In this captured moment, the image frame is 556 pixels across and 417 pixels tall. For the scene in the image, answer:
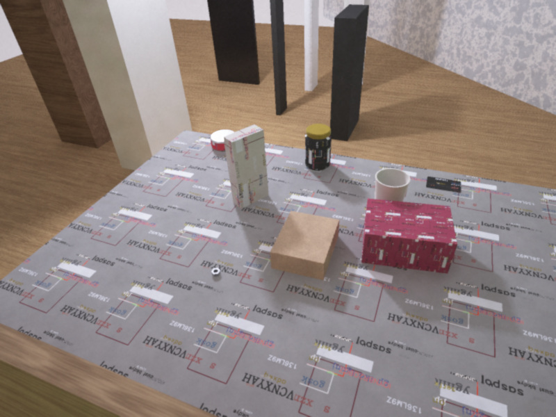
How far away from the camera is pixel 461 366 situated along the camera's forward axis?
632 millimetres

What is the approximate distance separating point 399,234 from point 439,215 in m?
0.109

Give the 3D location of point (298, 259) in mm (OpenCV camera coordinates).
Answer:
(41, 103, 775)

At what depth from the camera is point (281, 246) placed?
80.1cm

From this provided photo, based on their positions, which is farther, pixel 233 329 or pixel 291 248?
pixel 291 248

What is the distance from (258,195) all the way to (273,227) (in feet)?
0.385

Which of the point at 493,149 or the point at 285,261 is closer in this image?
the point at 285,261

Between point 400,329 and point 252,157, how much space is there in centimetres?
49.9

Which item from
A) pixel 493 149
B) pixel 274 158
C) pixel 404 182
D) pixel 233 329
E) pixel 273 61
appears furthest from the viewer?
pixel 273 61

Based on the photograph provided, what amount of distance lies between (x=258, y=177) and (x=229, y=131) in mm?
342

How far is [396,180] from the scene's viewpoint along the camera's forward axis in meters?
0.905

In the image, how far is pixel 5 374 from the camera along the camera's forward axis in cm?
27.6

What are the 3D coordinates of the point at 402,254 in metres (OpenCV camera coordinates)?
(0.252, 0.092, 0.780)

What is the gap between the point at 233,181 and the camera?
94.8cm

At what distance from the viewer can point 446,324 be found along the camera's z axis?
0.696 metres

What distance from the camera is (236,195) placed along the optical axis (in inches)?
38.20

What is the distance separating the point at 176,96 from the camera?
2460mm
